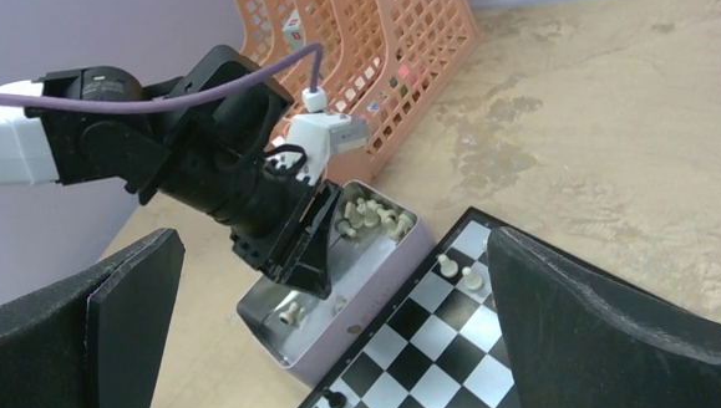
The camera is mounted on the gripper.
**Question:** Range to the spot at (341,384) (cm)?
**Answer:** Depth: 48.7 cm.

**Question:** Distance from the spot at (597,265) to the spot at (341,384) (cm)?
**Answer:** Looks like 24.2 cm.

**Question:** Is it the spot at (427,275) or the spot at (133,66) that's farther from the camera?
**Answer:** The spot at (133,66), I'd say.

**Question:** Taking the spot at (635,333) as the reference, how far behind it is the spot at (645,64) in depth (cm)?
**Answer:** That's about 48.6 cm.

**Question:** What's the depth of the spot at (597,265) in this frame (cm)?
**Answer:** It's roughly 46.1 cm from the lens.

